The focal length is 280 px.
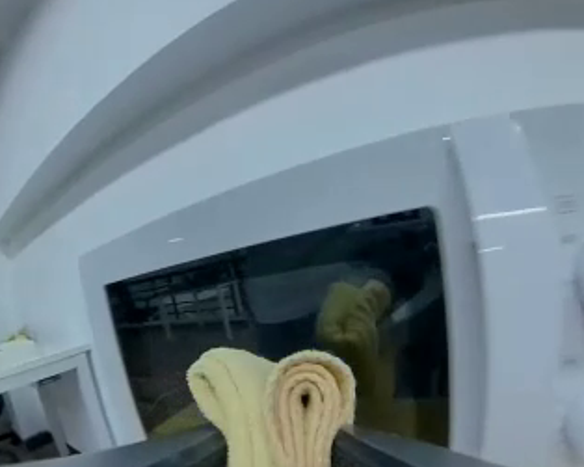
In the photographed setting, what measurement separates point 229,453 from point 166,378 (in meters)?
0.151

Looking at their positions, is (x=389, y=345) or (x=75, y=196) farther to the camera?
(x=75, y=196)

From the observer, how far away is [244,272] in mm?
168

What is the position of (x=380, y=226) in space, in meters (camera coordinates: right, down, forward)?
(0.043, -0.004, 0.136)

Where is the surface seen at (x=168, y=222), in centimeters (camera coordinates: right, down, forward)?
(-8.7, -1.0, 19.1)

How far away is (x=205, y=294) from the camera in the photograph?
180mm

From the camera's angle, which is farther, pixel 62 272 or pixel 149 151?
pixel 62 272

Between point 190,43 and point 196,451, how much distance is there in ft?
2.557

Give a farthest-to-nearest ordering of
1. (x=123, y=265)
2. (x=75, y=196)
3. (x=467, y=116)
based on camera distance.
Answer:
(x=75, y=196)
(x=467, y=116)
(x=123, y=265)

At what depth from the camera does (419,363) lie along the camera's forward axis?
4.91 inches

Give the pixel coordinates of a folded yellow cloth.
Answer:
[270, 443]

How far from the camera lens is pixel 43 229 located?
3.894 ft

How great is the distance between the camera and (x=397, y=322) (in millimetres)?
132

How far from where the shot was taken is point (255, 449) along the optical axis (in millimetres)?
75

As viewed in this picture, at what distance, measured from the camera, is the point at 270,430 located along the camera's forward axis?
7.5 centimetres

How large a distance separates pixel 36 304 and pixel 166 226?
5.864ft

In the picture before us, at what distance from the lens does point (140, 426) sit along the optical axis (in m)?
0.215

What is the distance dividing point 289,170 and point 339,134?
475 millimetres
